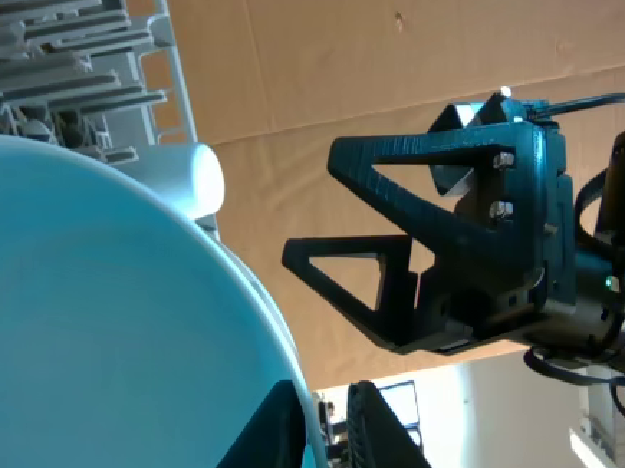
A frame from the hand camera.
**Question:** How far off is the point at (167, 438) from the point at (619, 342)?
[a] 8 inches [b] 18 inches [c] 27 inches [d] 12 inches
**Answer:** a

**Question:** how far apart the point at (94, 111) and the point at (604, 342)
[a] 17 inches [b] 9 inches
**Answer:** a

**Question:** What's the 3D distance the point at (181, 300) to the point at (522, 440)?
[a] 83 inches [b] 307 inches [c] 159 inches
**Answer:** c

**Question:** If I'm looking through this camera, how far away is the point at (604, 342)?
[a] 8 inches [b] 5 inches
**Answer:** a

